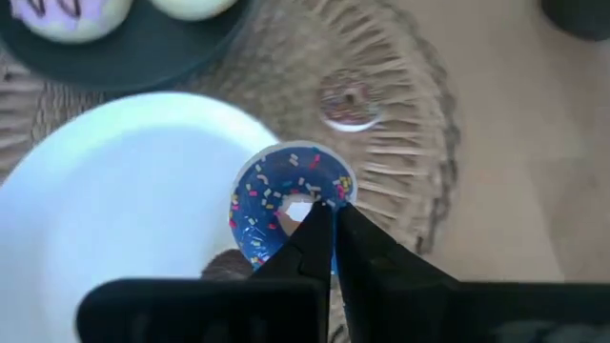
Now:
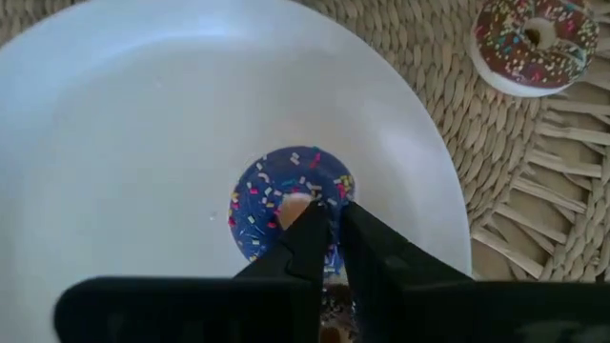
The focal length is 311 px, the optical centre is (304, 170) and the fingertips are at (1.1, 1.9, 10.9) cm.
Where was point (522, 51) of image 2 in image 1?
[340, 106]
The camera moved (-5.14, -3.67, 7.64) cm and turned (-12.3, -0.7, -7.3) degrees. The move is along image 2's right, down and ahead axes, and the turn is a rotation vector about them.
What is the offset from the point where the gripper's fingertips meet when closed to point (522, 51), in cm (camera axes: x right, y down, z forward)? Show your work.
In image 1: (340, 106)
Lens distortion: small
Without the rotation = (340, 106) rotated by (12.3, 0.7, 7.3) degrees = (359, 38)
Shift in x = 359 − 522 = -163 px
Pixels from centre = 359 − 304 = 55 px
Depth = (focal length × move right − pixels from centre × move ahead) ÷ shift = (311 × (-5.14) − 55 × 7.64) ÷ (-163) = (-1598.54 − 420.2) ÷ (-163) = -2018.74 ÷ (-163) = 12.4 cm
Right of the camera = (x − centre x) × depth ÷ focal length = (522 − 304) × 12.4 ÷ 311 = 8.7 cm
Down from the camera = (y − centre y) × depth ÷ focal length = (51 − 170) × 12.4 ÷ 311 = -4.7 cm
From the fingertips = (right, down, depth) − fingertips = (8.7, -4.7, 12.4) − (1.1, 1.9, 10.9) = (7.6, -6.6, 1.5) cm
If I closed now, would that point be between the fingertips? no
